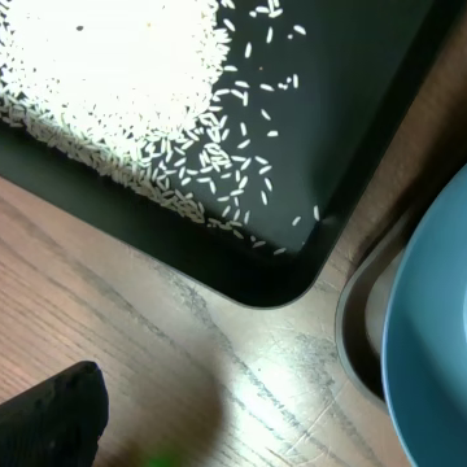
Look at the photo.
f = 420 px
Q1. Please report the left/right offset of the black tray at x=362, y=57 from the gripper.
A1. 29 mm to the right

Q2. How far forward, along the gripper's axis, is the black tray at x=362, y=57 from the tips of the jaws?
A2. Approx. 129 mm

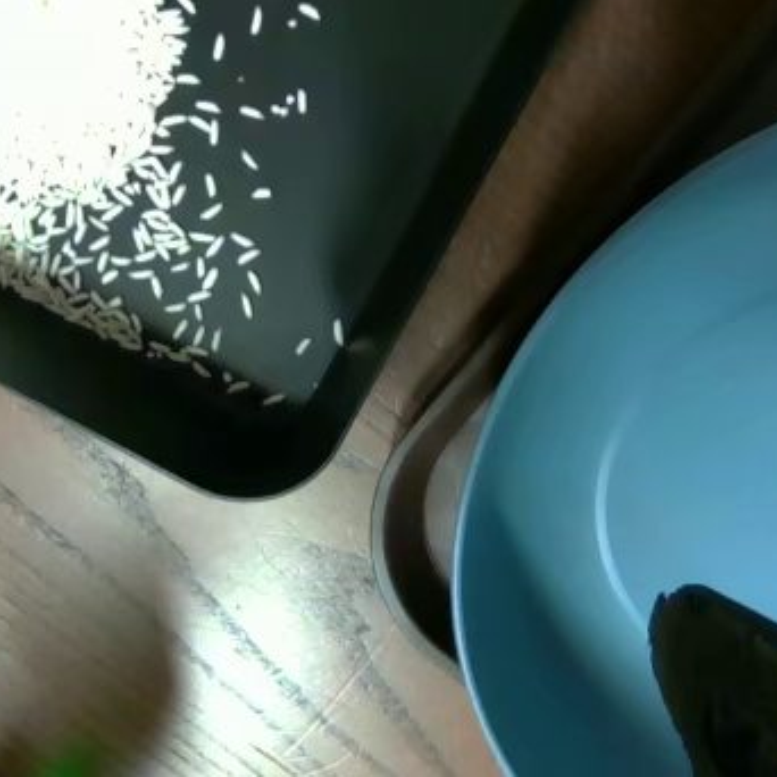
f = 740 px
Q3. Please report the left/right offset of the black tray at x=419, y=60 from the gripper.
A3. 29 mm to the right

Q4. How far forward, along the gripper's axis, is the black tray at x=419, y=60 from the tips of the jaws?
A4. Approx. 129 mm

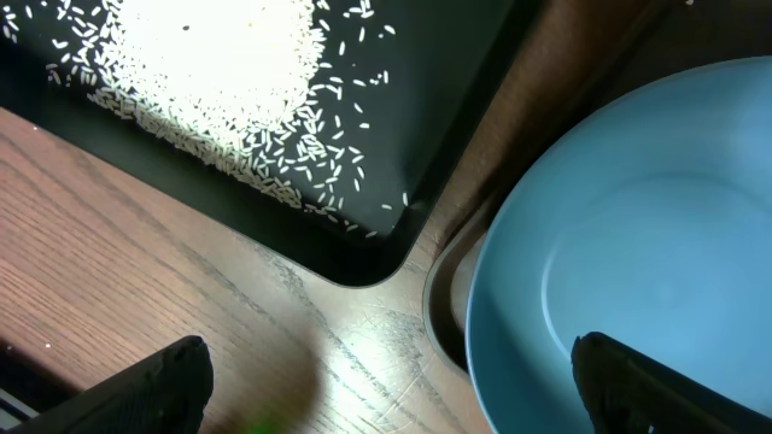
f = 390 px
Q5. Please report the left/right offset of the black tray at x=446, y=56 from the gripper.
A5. 28 mm to the right

Q6. How far forward, along the gripper's axis, is the black tray at x=446, y=56 from the tips of the jaws?
A6. Approx. 130 mm

